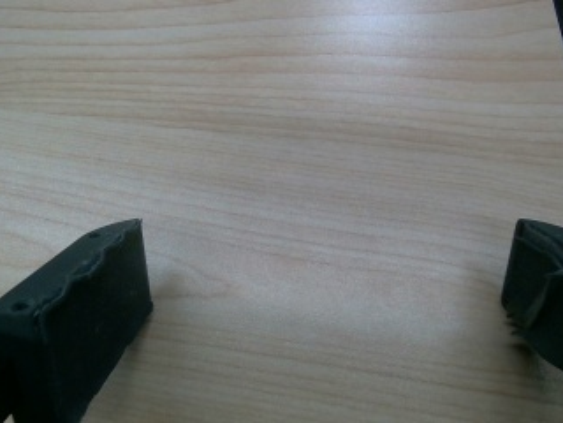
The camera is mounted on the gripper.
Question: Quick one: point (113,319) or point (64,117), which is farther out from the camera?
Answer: Point (64,117).

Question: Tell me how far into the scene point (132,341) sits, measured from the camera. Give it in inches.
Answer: 3.6 in.

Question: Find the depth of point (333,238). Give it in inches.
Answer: 4.1 in.

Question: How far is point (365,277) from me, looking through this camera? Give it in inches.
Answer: 3.9 in.

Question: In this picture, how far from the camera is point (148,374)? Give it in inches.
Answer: 3.6 in.

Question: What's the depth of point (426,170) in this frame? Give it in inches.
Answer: 4.5 in.

